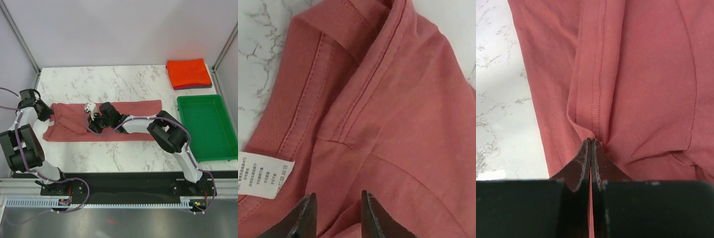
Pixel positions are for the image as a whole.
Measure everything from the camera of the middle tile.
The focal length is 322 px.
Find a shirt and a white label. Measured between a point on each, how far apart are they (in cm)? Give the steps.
Shirt: at (418, 128), depth ≈ 21.4 cm
White label: at (262, 176), depth ≈ 18.9 cm
Offset across the image ≈ 10.3 cm
Depth offset = 21.4 − 18.9 = 2.5 cm
Distance = √(offset across the image² + depth offset²) = √(10.3² + 2.5²) = 10.6 cm
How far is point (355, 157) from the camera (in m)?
0.204
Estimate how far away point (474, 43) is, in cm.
21.9
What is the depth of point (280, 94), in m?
0.182
